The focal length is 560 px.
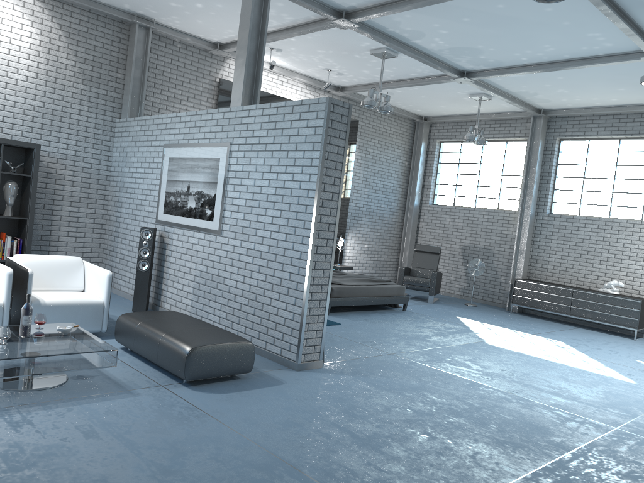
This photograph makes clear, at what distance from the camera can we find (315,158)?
16.7 ft

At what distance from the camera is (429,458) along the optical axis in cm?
350

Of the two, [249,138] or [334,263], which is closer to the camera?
[249,138]

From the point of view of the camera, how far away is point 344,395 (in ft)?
15.0

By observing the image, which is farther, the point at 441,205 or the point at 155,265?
the point at 441,205

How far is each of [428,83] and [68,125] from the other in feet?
18.7

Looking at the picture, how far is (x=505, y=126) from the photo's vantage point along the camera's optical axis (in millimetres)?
11683

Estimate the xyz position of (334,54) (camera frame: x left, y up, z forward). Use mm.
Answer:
(-204, 2959, 8820)

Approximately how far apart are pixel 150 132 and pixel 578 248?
789 centimetres

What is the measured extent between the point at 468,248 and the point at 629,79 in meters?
4.80

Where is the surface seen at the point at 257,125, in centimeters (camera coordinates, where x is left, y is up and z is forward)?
(66, 119, 573)

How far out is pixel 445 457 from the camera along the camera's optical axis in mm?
3544

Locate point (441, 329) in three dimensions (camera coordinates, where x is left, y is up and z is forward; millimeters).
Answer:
(-1731, -1284, 8101)

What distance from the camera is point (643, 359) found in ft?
25.1

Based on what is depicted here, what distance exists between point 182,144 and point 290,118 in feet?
6.53

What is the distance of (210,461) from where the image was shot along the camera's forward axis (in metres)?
3.11

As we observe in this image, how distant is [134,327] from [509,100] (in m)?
7.85

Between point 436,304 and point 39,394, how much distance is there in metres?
8.22

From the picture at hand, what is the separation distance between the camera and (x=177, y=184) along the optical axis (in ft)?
22.3

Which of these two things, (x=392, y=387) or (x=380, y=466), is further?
(x=392, y=387)

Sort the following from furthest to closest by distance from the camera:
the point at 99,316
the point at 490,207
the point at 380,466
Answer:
1. the point at 490,207
2. the point at 99,316
3. the point at 380,466

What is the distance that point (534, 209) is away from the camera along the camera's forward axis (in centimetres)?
1097

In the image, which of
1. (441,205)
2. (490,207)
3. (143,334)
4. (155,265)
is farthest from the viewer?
(441,205)
